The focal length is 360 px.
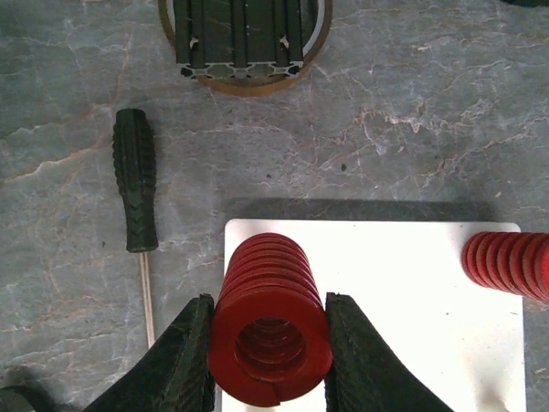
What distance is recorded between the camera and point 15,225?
0.19 m

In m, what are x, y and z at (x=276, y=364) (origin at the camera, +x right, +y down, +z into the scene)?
(0.001, 0.041, 0.093)

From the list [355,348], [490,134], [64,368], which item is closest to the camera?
[355,348]

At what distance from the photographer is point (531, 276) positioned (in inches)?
5.63

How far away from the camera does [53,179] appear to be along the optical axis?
0.632ft

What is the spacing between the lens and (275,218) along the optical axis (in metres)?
0.20

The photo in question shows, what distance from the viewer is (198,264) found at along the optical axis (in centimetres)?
19.4

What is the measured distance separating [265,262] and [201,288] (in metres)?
0.10

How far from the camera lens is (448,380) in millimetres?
184

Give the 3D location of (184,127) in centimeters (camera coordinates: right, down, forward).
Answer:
(-4.8, -4.2, 19.8)

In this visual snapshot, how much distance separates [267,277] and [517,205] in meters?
0.18

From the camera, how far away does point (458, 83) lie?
210 millimetres

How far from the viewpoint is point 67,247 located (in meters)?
0.19

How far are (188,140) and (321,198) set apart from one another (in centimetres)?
8.0

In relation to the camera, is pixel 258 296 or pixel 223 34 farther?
pixel 223 34

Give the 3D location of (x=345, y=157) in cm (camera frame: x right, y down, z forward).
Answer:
(4.2, -2.7, 20.3)

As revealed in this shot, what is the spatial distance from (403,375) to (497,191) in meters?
0.19

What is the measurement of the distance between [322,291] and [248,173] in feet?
0.24

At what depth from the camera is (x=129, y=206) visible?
18.1cm

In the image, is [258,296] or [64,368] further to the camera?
[64,368]

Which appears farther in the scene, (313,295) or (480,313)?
(480,313)

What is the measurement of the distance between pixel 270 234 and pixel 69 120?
13.9cm

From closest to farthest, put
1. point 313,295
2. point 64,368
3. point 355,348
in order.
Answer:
point 355,348 < point 313,295 < point 64,368
